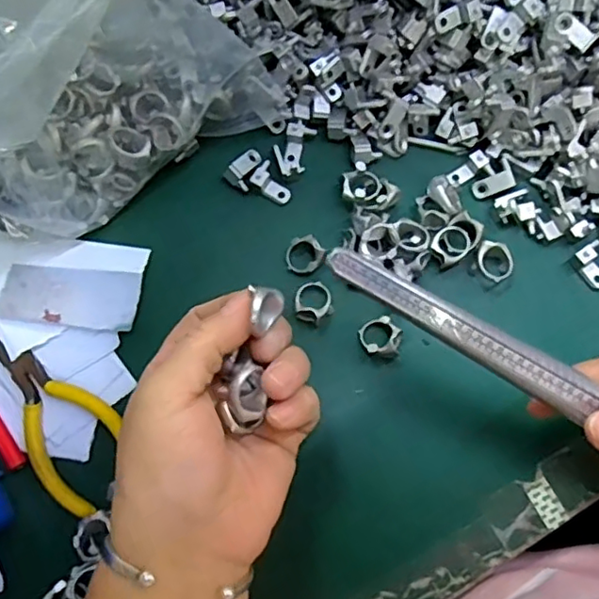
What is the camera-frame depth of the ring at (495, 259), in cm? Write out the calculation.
Edges: (495, 241), (496, 283)
Physical size parallel to the image plane ≈ 2.3 cm
Apparent size = √((496 − 495)² + (283 − 241)²) = 42 px
Focal length ≈ 590 px
Distance = focal length × physical size ÷ apparent size = 590 × 2.3 ÷ 42 = 32.3 cm
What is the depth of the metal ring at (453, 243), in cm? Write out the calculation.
Edges: (440, 265), (483, 225)
Physical size parallel to the image plane ≈ 3.2 cm
Apparent size = √((483 − 440)² + (265 − 225)²) = 59 px
Distance = focal length × physical size ÷ apparent size = 590 × 3.2 ÷ 59 = 32.0 cm
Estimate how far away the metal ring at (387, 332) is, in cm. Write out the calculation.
Edges: (357, 334), (402, 334)
Physical size parallel to the image plane ≈ 2.4 cm
Apparent size = 402 − 357 = 45 px
Distance = focal length × physical size ÷ apparent size = 590 × 2.4 ÷ 45 = 31.5 cm
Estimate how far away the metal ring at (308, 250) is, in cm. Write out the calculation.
Edges: (285, 254), (326, 254)
Physical size parallel to the image plane ≈ 2.3 cm
Apparent size = 326 − 285 = 41 px
Distance = focal length × physical size ÷ apparent size = 590 × 2.3 ÷ 41 = 33.1 cm
